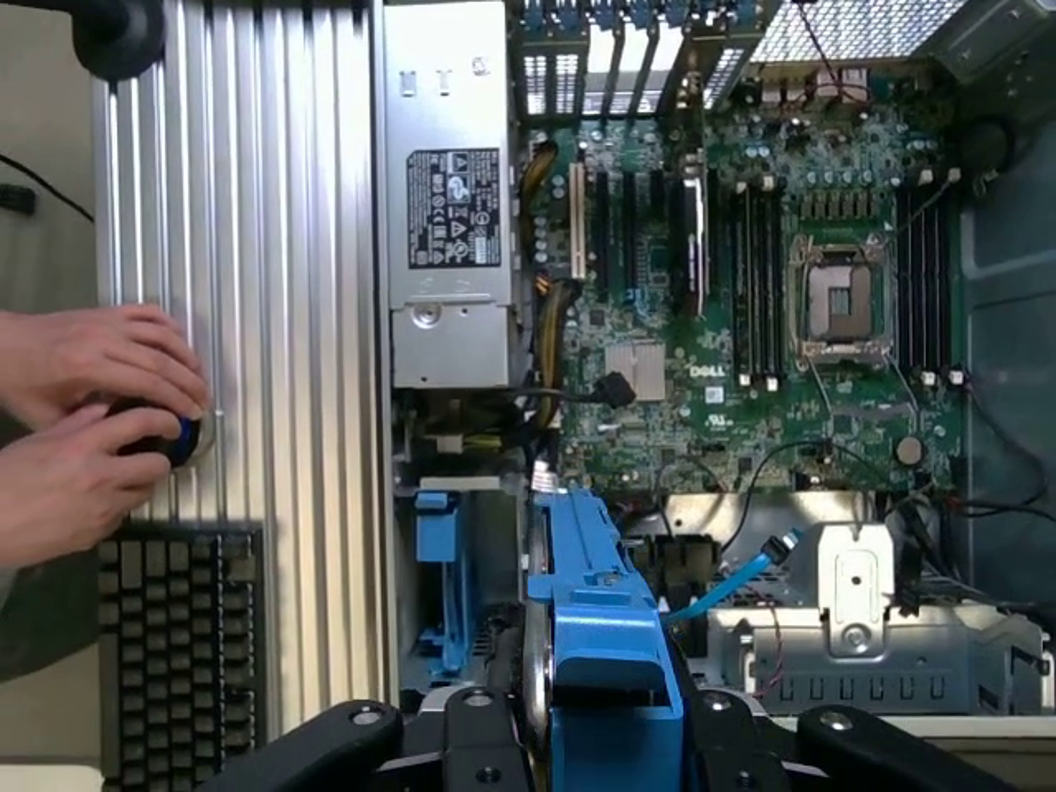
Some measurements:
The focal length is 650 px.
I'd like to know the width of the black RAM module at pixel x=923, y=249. Approximately 1.5 in.
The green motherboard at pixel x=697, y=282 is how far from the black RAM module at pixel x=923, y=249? Approximately 7.9 in.
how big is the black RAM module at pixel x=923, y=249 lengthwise Approximately 5.4 in.
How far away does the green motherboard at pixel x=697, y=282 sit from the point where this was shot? Approximately 16.7 in.
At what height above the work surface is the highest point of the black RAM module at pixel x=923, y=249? Approximately 1.1 in.
